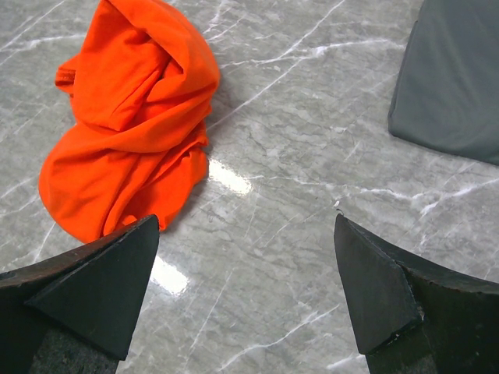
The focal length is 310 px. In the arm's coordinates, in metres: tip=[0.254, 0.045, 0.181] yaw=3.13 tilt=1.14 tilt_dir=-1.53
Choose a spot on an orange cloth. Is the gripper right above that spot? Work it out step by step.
Orange cloth: at (141, 81)
Going straight down, the gripper lands at: (269, 246)
Error right in the picture ≈ -0.122 m
Error up in the picture ≈ 0.158 m
Picture right, in the arm's axes = (cos(yaw), sin(yaw)) = (cos(3.13), sin(3.13)) = (-1.000, 0.012)
Picture up, in the arm's axes = (-sin(yaw), cos(yaw)) = (-0.012, -1.000)
Move = error right × picture right + error up × picture up = -0.122 × (-1.000, 0.012) + 0.158 × (-0.012, -1.000) = (0.120, -0.159) m
New position = tip + move = (0.254, 0.045) + (0.120, -0.159) = (0.374, -0.114) m
Length of the move = √(0.120² + (-0.159)²) = 0.199 m
Lined up (within 0.02 m)? 0.199 ≥ 0.02, so no
